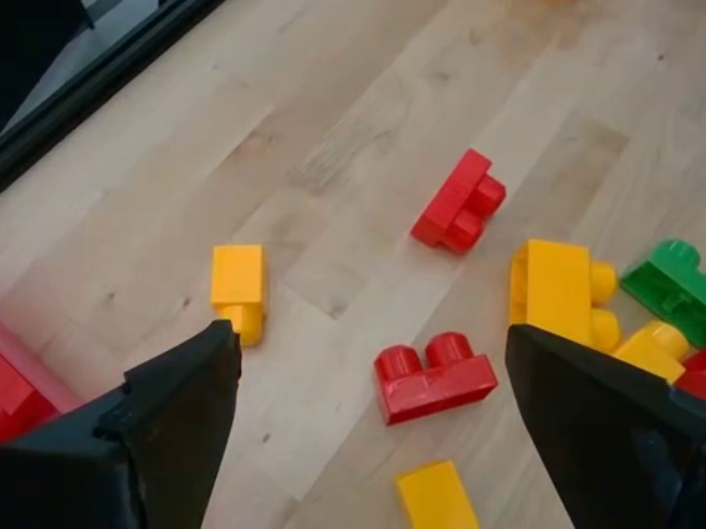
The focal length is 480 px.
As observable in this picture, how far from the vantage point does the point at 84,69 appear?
358mm

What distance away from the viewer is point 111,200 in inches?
13.30

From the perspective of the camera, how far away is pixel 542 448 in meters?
0.09

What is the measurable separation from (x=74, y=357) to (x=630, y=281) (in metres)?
0.37

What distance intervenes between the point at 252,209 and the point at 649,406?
301 millimetres

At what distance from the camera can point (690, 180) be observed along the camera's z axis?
366mm

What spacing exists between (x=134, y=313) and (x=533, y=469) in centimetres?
26.6

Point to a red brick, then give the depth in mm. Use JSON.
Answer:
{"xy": [436, 375], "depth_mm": 271}

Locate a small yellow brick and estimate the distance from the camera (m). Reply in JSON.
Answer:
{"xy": [239, 287], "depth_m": 0.283}

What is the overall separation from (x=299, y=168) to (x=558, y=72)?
0.23m

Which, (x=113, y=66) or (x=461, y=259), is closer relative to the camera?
(x=461, y=259)

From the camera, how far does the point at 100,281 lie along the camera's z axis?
0.31m

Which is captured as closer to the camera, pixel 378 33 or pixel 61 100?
pixel 61 100

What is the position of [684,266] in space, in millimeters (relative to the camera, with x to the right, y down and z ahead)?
(202, 1, 300)

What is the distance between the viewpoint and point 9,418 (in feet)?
0.80

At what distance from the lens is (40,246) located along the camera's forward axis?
32.2cm

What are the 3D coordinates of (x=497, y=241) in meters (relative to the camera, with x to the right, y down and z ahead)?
(0.101, -0.016, 0.339)

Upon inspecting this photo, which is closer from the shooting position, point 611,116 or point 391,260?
point 391,260

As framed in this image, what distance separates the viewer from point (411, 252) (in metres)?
0.33
